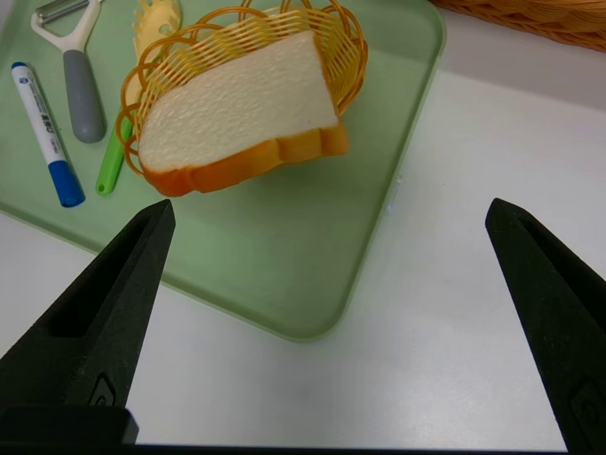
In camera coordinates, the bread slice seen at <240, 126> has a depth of 24.4 cm.
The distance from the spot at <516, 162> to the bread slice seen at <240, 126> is 19.1 cm.
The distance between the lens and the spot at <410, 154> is 30.1 cm.
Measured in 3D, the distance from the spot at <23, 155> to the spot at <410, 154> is 33.8 cm.
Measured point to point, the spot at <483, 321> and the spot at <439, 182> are 10.0 cm apart.
